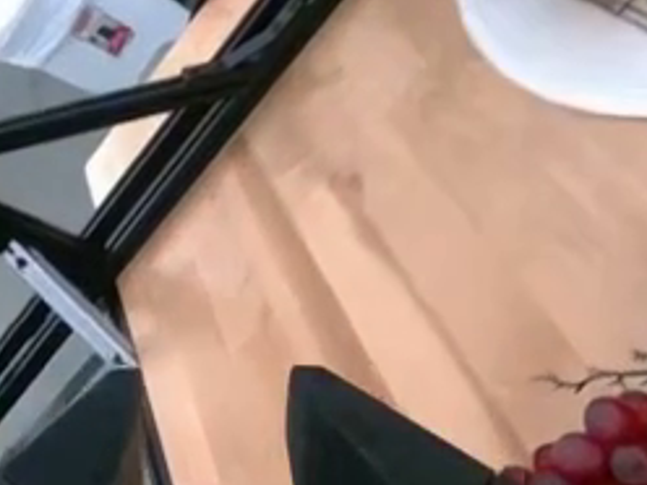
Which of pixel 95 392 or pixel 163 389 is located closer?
pixel 95 392

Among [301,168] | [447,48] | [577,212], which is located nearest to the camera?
[577,212]

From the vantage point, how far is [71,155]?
9.175 ft

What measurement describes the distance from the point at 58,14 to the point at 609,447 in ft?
6.898

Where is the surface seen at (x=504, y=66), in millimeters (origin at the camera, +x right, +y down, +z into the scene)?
(100, -101, 523)

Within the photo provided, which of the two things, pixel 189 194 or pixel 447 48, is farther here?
pixel 189 194

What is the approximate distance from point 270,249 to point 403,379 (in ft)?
0.538

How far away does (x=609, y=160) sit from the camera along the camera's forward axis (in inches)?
18.05

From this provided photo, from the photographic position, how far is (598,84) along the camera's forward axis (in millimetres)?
475

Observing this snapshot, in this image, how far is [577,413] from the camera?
1.370 ft

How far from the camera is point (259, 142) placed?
0.673 metres

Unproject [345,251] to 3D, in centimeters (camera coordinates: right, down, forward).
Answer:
(1.2, 0.6, 56.1)

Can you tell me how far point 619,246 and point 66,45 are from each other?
2.087 metres

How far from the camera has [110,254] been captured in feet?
2.423

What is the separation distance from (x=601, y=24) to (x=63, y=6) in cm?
194.4

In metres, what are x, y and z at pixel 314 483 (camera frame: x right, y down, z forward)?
(-0.001, 0.027, 0.096)

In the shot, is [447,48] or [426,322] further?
[447,48]

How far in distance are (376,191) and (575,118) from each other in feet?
0.426

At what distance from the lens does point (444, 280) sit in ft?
1.634

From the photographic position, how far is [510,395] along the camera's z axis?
0.444 meters

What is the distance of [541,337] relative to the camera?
44.6 centimetres

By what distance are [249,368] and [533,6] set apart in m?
0.284

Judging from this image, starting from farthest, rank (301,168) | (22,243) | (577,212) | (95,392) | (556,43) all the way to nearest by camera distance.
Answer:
(22,243) → (301,168) → (556,43) → (577,212) → (95,392)
